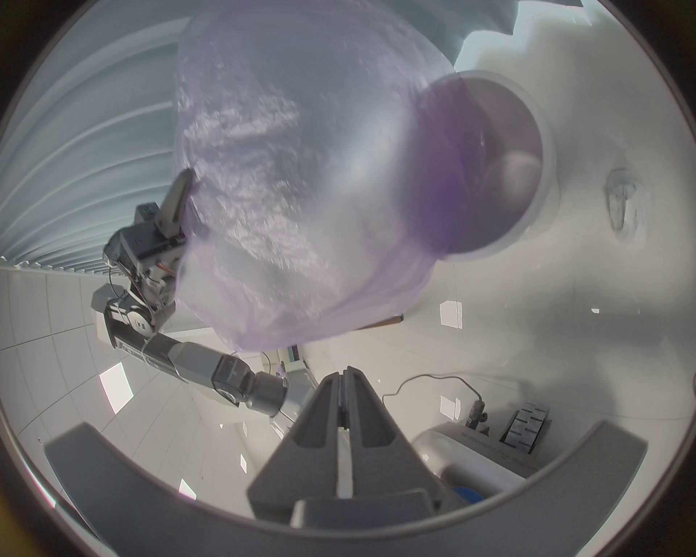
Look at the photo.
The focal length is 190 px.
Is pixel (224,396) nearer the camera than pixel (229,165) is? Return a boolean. False
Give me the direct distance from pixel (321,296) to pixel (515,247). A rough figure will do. 35 cm
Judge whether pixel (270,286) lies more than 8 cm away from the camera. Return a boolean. True
